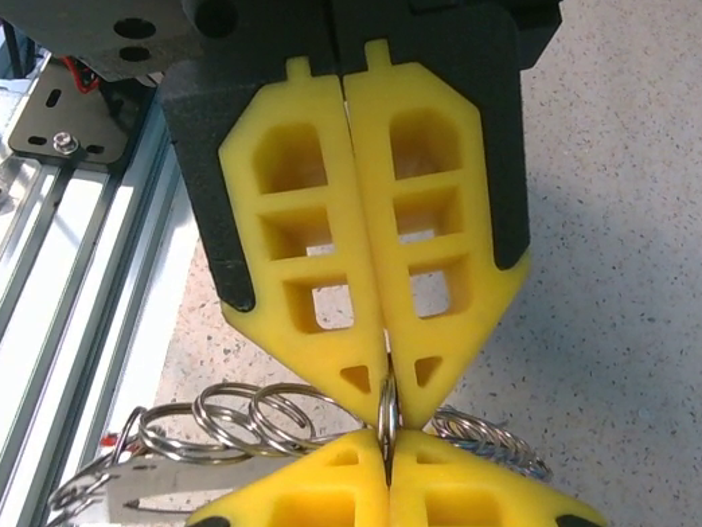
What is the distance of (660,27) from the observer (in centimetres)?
46.8

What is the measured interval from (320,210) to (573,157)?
354 millimetres

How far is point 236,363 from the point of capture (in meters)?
0.29

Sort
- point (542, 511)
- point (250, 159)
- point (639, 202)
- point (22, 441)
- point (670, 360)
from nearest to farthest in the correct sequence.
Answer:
point (542, 511), point (250, 159), point (22, 441), point (670, 360), point (639, 202)

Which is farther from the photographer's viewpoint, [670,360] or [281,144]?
[670,360]

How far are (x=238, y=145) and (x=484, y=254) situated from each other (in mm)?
43

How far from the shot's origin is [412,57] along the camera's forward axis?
0.258 feet

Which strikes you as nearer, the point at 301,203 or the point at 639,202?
the point at 301,203

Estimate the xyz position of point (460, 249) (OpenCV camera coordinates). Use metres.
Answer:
(0.018, -0.002, 0.086)

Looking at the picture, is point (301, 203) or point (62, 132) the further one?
point (62, 132)

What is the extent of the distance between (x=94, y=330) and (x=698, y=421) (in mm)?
358

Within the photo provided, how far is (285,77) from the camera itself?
8.1 cm

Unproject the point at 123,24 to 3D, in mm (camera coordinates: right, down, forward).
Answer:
(-39, -41, 91)

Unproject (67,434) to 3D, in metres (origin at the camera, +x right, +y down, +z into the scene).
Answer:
(-0.144, 0.087, 0.275)

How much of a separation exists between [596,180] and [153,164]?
12.33 inches

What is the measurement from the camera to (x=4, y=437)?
10.60 inches

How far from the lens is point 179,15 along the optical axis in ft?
0.30

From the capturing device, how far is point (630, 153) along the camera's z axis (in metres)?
0.40

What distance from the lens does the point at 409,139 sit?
89mm

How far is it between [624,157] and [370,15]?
0.38 metres

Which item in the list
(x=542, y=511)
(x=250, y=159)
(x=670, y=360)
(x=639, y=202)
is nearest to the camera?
(x=542, y=511)

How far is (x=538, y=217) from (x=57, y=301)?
30.5cm

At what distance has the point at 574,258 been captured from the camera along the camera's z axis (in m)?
0.35
